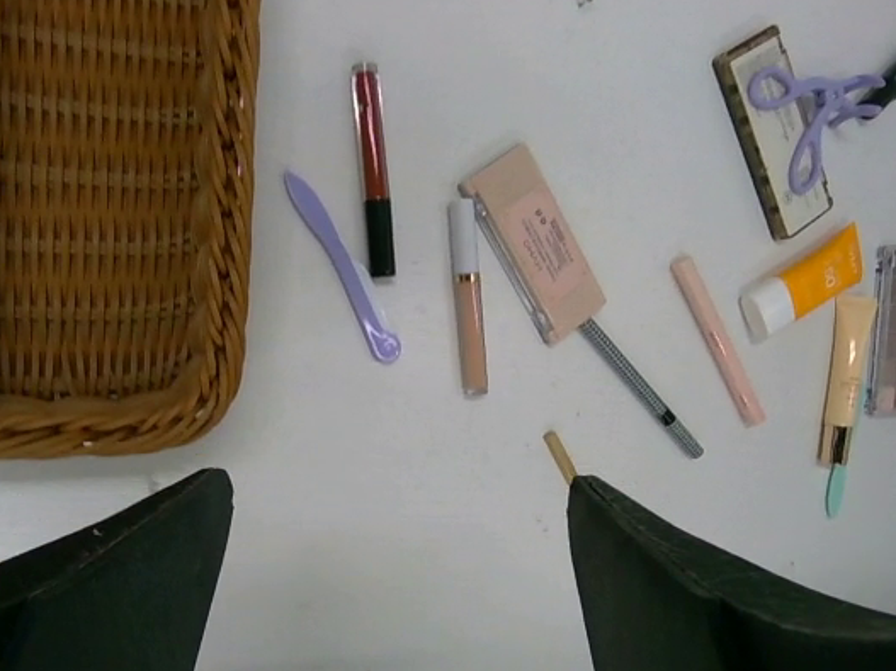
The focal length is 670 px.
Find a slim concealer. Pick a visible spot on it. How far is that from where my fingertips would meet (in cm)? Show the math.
Where the fingertips would meet: pixel (395, 485), depth ≈ 14.9 cm
Slim concealer: pixel (463, 211), depth ≈ 34.6 cm
Ahead = object depth - fingertip depth = 34.6 - 14.9 = 19.7 cm
Right of the fingertips ≈ 2.8 cm
Down from the fingertips ≈ -12.0 cm
Straight-line distance = √(ahead² + right² + down²) = √(19.7² + 2.8² + (-12.0)²) = 23.2 cm
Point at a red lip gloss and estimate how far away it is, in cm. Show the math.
Pixel: (364, 75)
Opposite edges: (364, 63), (382, 278)
Span in the image = √((382 - 364)² + (278 - 63)²) = 216 px
Real span ≈ 10.5 cm
Depth = focal length · real span / span in the image = 670 · 10.5 / 216 = 32.6 cm
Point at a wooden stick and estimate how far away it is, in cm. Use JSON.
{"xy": [553, 440], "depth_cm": 39.1}
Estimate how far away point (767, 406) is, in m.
0.463
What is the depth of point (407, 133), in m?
0.340
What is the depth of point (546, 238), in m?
0.367
